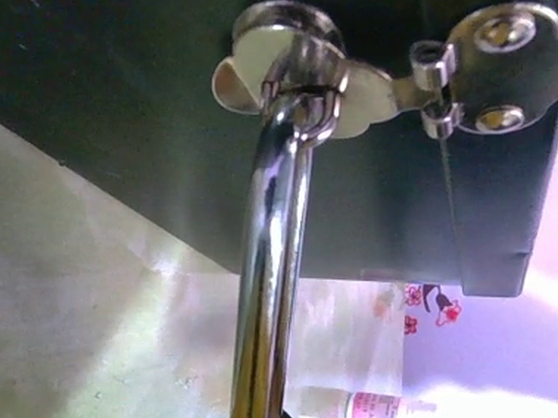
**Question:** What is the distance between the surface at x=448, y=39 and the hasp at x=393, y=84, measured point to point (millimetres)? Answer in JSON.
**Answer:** {"value_mm": 10}

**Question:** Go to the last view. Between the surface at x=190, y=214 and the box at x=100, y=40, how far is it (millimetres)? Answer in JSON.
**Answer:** {"value_mm": 63}

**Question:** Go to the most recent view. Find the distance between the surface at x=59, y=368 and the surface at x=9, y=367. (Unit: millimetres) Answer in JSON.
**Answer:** {"value_mm": 13}

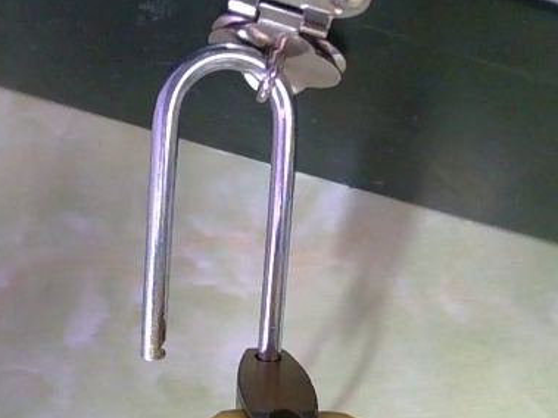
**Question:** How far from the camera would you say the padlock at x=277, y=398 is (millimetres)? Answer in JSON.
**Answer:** {"value_mm": 92}

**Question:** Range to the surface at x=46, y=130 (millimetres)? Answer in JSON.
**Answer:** {"value_mm": 150}

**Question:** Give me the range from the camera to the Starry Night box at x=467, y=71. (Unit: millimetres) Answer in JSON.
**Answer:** {"value_mm": 91}

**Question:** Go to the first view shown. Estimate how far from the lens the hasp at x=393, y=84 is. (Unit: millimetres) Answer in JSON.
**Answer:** {"value_mm": 73}

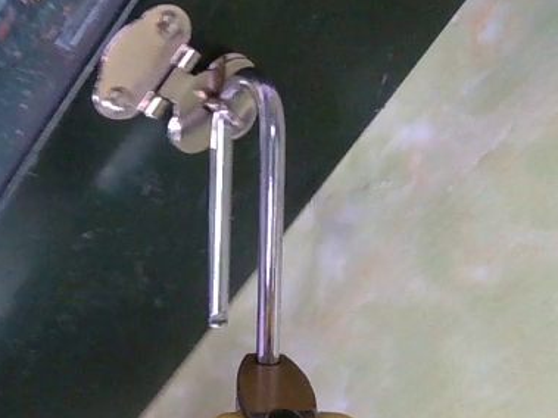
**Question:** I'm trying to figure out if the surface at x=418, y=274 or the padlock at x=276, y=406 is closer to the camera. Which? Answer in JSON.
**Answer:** {"value": "padlock at x=276, y=406"}

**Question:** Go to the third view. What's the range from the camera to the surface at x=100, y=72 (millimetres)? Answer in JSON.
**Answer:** {"value_mm": 100}

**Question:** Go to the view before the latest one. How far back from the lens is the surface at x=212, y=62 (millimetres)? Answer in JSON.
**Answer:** {"value_mm": 91}

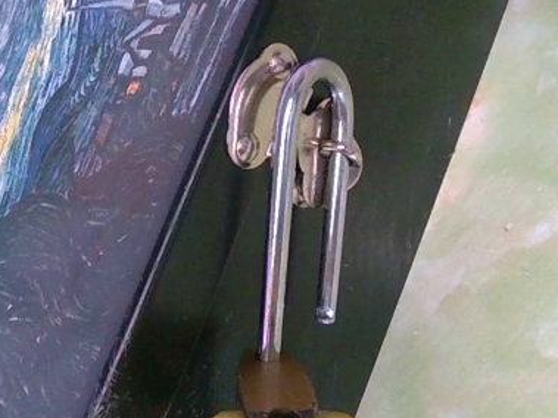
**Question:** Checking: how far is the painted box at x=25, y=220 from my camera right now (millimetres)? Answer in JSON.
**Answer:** {"value_mm": 124}

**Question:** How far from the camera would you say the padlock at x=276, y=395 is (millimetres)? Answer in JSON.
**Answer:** {"value_mm": 90}

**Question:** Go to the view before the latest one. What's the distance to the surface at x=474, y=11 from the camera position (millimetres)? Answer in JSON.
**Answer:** {"value_mm": 158}

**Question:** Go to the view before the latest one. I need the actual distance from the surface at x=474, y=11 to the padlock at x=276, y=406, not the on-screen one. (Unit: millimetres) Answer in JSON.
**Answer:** {"value_mm": 121}

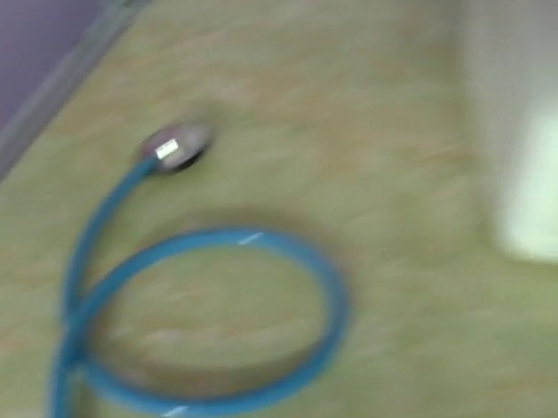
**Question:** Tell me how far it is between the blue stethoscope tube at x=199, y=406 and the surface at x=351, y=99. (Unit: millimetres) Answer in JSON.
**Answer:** {"value_mm": 234}

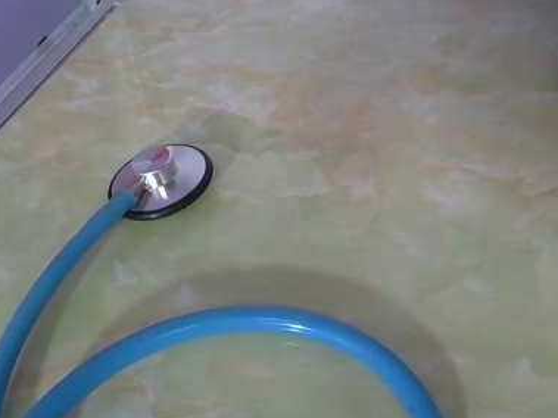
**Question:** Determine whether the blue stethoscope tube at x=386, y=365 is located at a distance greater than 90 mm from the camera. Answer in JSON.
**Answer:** {"value": true}

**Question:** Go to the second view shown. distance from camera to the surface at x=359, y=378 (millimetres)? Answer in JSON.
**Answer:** {"value_mm": 140}

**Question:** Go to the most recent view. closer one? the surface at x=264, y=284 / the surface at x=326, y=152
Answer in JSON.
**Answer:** {"value": "surface at x=264, y=284"}

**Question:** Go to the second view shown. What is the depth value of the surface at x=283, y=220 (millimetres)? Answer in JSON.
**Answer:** {"value_mm": 96}

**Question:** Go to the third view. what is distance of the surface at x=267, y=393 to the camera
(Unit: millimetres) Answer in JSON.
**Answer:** {"value_mm": 92}

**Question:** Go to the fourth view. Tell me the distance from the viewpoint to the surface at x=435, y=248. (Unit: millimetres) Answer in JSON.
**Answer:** {"value_mm": 159}

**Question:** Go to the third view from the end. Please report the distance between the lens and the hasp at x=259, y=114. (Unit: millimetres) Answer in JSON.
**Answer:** {"value_mm": 102}

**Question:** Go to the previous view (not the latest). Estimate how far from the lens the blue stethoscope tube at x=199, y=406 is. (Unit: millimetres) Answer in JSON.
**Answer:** {"value_mm": 246}

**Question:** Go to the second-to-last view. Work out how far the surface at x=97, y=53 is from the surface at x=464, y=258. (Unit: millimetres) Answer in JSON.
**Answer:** {"value_mm": 342}

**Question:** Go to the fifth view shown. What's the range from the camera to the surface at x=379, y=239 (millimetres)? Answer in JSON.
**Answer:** {"value_mm": 311}

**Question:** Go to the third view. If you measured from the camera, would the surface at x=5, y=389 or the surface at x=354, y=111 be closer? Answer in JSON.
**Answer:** {"value": "surface at x=5, y=389"}

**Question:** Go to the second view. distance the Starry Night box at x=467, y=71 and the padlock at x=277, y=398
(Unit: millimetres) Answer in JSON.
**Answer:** {"value_mm": 60}

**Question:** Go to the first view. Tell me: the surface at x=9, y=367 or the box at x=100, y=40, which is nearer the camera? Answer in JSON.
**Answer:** {"value": "box at x=100, y=40"}

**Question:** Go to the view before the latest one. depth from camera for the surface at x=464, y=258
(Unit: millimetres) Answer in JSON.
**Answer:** {"value_mm": 299}

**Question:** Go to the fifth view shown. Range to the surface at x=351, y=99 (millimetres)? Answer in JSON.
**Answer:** {"value_mm": 396}

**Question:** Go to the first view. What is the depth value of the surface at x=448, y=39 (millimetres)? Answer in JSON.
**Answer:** {"value_mm": 65}

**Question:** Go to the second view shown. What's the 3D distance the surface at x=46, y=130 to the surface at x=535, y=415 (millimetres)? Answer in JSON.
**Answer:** {"value_mm": 144}

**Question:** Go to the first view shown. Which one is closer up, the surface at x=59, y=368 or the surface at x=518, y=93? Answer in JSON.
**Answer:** {"value": "surface at x=518, y=93"}

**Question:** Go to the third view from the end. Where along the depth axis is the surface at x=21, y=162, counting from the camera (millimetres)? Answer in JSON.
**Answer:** {"value_mm": 135}

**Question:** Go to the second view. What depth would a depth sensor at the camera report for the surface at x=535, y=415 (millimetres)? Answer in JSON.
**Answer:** {"value_mm": 142}

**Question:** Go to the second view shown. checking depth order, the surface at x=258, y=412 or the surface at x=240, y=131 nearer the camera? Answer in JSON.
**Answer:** {"value": "surface at x=258, y=412"}

